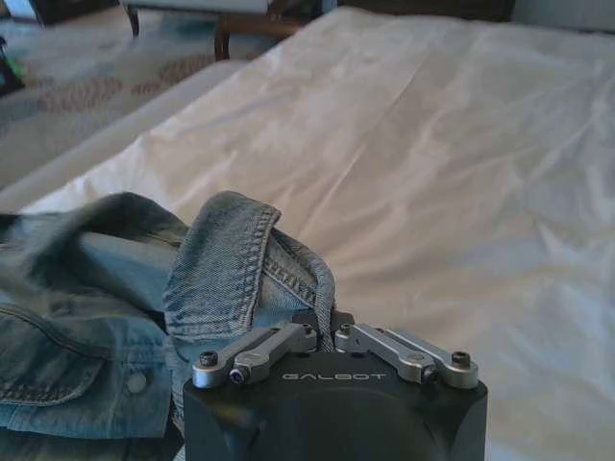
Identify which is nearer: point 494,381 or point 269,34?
point 494,381

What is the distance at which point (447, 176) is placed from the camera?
0.59 meters

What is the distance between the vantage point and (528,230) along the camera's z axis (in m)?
0.52

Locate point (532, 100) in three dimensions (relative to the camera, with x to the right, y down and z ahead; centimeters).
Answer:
(49.1, -28.3, 79.8)

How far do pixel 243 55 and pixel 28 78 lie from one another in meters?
1.66

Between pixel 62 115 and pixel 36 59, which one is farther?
pixel 36 59

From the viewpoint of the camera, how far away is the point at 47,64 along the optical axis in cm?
302.0

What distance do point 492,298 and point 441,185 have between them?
199 mm

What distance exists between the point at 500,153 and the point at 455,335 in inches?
15.14

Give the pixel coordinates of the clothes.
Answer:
[226, 255]

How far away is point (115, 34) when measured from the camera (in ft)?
11.49

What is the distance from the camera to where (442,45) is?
101.9cm

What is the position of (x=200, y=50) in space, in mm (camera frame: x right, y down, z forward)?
(-828, -1468, 3017)

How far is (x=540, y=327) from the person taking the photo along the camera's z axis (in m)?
0.42

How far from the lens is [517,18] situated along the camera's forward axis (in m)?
2.61

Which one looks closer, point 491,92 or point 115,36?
point 491,92

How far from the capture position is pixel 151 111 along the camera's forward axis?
49.07 inches

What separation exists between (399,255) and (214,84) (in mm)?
1094
